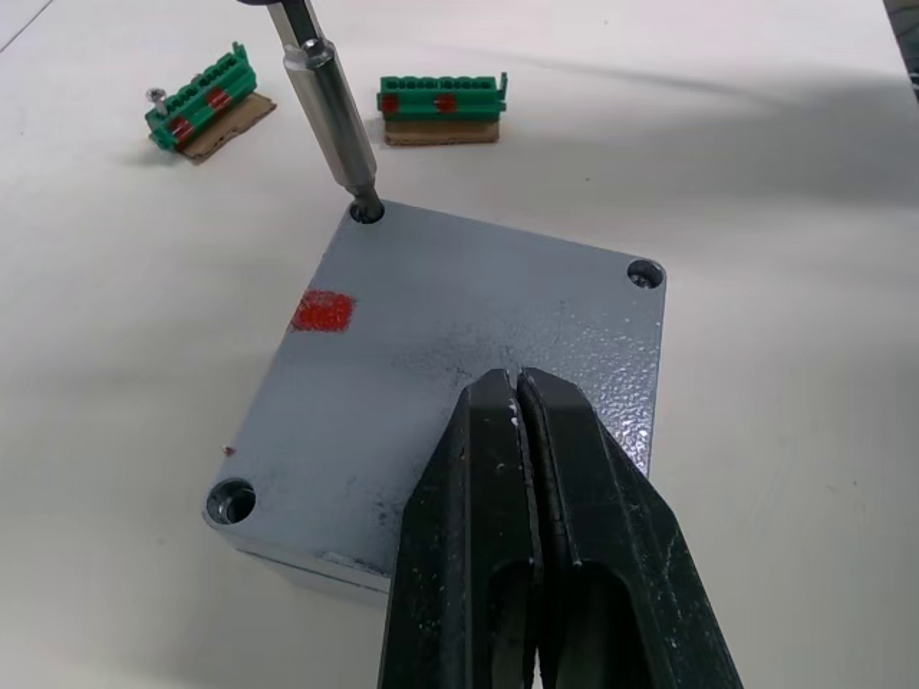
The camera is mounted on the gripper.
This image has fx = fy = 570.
Input: Give the position of the thin small screw in the camera frame (x forward, y left, z up), in cm.
Output: 18.6, 10.2, 8.2
